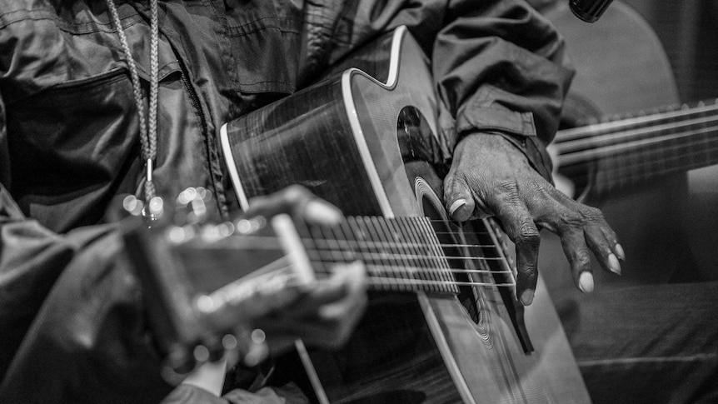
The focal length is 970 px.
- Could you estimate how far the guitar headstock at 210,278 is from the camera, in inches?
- 27.6 inches
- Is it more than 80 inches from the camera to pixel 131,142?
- no
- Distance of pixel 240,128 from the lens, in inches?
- 39.1 inches
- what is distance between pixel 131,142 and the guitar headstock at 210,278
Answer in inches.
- 13.2 inches
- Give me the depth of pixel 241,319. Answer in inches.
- 27.3 inches
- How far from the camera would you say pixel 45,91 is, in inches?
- 37.3 inches
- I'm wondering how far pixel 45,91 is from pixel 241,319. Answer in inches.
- 15.2 inches
